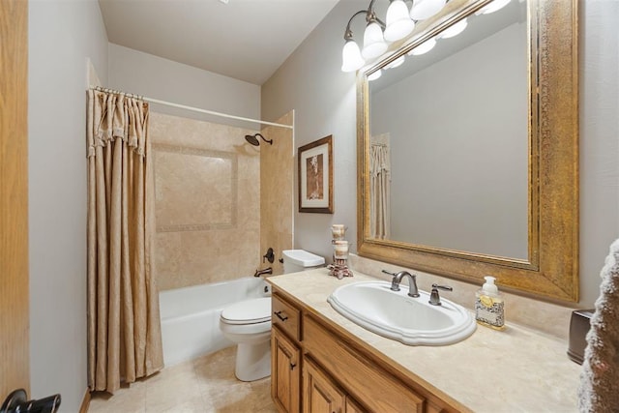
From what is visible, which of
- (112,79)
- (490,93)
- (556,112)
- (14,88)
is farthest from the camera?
(112,79)

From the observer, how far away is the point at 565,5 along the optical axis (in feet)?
2.44

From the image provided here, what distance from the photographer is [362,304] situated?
1.15 meters

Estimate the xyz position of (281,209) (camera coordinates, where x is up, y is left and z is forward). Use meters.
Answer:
(-0.03, 0.27, 2.40)

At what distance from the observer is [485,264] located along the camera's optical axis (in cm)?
91

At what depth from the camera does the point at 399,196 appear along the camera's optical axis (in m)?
1.30

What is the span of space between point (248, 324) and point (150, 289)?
2.49ft

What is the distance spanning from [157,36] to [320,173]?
1807mm

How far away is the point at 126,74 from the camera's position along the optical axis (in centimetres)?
220

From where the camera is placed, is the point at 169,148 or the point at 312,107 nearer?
the point at 312,107

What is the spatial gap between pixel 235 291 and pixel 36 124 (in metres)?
2.10

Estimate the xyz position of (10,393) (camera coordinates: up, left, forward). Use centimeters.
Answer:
(-29, 46, 37)

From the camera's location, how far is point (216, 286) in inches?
98.4

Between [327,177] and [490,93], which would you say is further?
[327,177]

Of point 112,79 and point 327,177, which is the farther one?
point 112,79

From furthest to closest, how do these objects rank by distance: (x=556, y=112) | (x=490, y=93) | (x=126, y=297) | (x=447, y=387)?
(x=126, y=297), (x=490, y=93), (x=556, y=112), (x=447, y=387)

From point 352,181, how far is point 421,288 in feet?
2.42

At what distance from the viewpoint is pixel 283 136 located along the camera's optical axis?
235 centimetres

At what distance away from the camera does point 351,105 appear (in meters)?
1.56

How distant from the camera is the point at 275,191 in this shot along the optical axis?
2.52m

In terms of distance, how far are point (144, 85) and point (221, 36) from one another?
908 mm

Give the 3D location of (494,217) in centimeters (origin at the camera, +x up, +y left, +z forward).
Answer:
(-4, -70, 92)

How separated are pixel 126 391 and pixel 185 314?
67 cm
